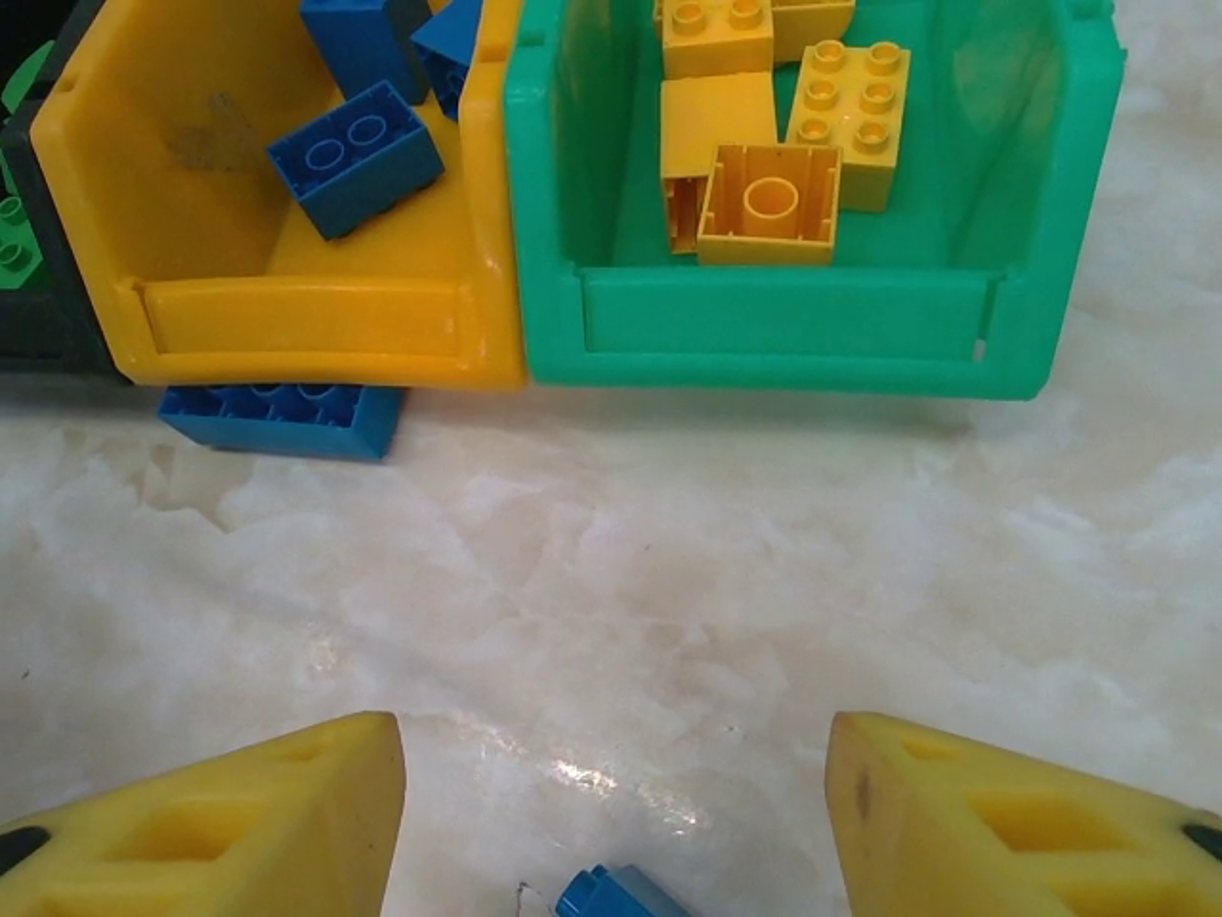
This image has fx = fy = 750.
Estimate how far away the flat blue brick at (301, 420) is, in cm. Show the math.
Actual span ≈ 6.7 cm
Opposite edges: (159, 413), (395, 425)
Apparent span = √((395 - 159)² + (425 - 413)²) = 236 px
Depth = focal length × actual span / apparent span = 750 × 6.7 / 236 = 21.3 cm
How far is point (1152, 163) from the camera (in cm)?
22.0
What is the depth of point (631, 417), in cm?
21.5
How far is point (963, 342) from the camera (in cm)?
16.7
